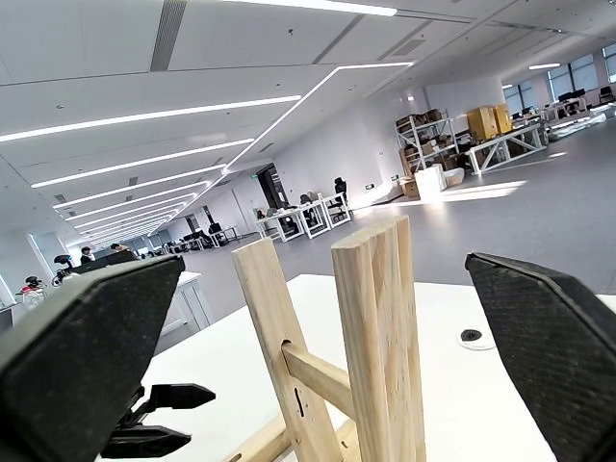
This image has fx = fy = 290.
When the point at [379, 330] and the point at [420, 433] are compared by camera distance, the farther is the point at [420, 433].
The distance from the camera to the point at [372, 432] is 12.6 cm.
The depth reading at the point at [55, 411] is 4.9 cm.
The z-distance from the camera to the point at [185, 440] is 29.7 cm.
